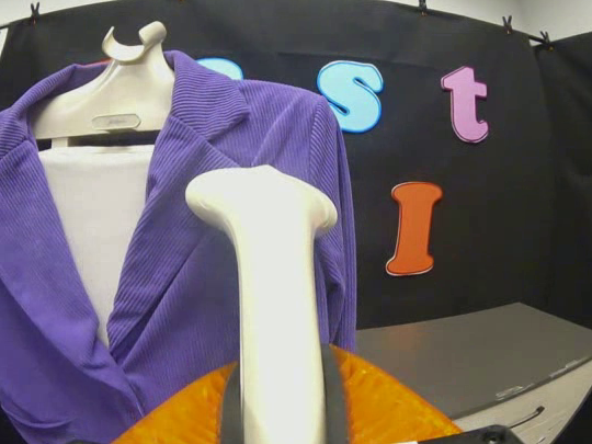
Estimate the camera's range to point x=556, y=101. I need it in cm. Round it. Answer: Seen from the camera, point x=556, y=101 lies at a depth of 104 centimetres.
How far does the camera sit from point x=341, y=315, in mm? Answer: The camera is separated from point x=341, y=315 by 364 millimetres.
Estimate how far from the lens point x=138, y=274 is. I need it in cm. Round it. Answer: Relative to the camera, point x=138, y=274 sits at a depth of 29 centimetres.
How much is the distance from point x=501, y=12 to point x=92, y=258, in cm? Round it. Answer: The 3D distance between point x=501, y=12 and point x=92, y=258 comes to 183 centimetres.
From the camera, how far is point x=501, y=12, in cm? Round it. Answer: From where the picture was taken, point x=501, y=12 is about 117 centimetres away.
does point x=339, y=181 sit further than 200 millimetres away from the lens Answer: Yes
